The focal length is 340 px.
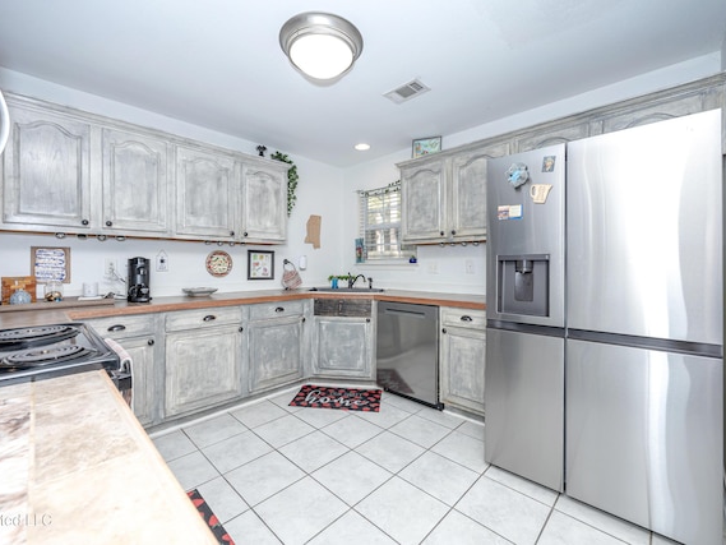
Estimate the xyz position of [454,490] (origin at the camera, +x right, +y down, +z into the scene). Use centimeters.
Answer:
(48, 115, 182)

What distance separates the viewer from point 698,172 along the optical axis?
146 cm

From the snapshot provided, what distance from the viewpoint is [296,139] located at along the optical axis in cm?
337

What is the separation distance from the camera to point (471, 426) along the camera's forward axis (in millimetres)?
2532

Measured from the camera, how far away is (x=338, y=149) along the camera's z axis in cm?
367

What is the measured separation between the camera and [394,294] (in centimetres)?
327

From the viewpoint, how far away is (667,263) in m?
1.51

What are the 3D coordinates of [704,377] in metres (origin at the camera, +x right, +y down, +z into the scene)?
(1.40, 0.43, 1.45)

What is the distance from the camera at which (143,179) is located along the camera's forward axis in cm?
247

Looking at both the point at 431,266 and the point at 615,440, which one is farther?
the point at 431,266

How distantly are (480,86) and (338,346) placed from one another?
240 cm

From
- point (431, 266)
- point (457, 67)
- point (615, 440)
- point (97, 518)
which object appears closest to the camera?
point (97, 518)

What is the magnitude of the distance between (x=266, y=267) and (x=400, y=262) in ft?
4.78

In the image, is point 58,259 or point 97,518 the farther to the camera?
point 58,259

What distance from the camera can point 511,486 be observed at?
187 cm

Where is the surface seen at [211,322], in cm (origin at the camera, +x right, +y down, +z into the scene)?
(-116, 38, 254)

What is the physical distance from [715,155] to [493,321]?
116cm

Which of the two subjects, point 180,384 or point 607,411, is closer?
point 607,411

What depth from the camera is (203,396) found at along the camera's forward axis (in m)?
2.49

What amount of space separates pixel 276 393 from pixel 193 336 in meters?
0.96

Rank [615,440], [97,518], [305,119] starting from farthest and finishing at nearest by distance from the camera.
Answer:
[305,119]
[615,440]
[97,518]

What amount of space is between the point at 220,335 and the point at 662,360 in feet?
8.64

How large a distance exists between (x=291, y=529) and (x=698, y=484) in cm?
174
